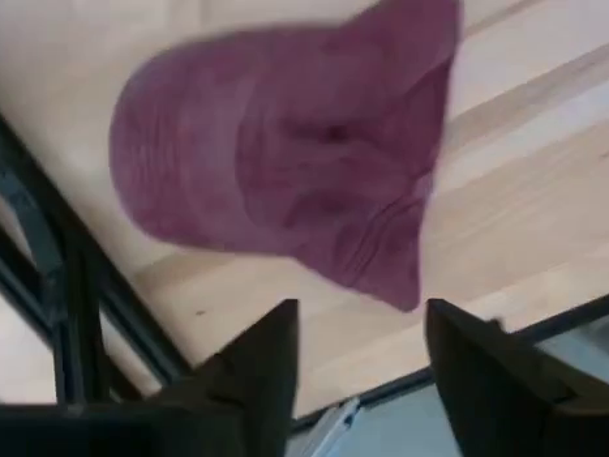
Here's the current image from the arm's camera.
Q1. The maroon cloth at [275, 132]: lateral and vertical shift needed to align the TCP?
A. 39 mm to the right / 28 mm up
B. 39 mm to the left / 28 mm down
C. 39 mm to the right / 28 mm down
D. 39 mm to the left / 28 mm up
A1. D. 39 mm to the left / 28 mm up

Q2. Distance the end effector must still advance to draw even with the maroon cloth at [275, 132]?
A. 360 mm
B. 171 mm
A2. B. 171 mm

